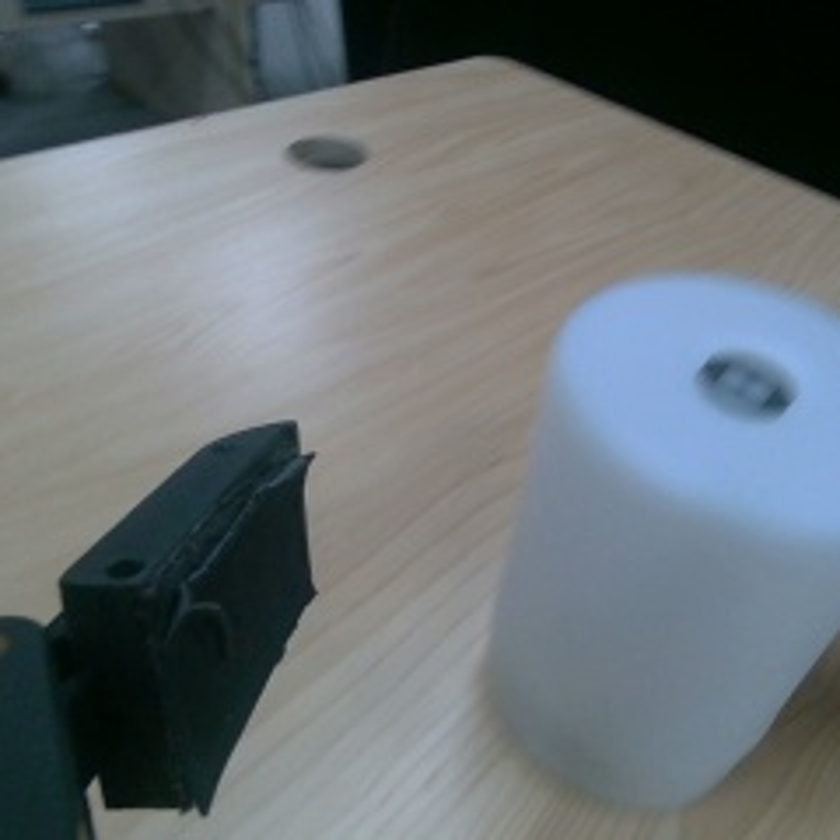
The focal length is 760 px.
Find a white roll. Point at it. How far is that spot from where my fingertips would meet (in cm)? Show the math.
Where the fingertips would meet: at (579, 470), depth ≈ 11.4 cm
White roll: at (691, 568), depth ≈ 14.3 cm
Forward = object depth − fingertip depth = 14.3 − 11.4 = 2.9 cm
Right of the fingertips ≈ 2.3 cm
Down from the fingertips ≈ 2.0 cm
Total distance = √(forward² + right² + down²) = √(2.9² + 2.3² + 2.0²) = 4.2 cm
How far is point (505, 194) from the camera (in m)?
0.47
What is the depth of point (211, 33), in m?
1.53
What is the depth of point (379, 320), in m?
0.35
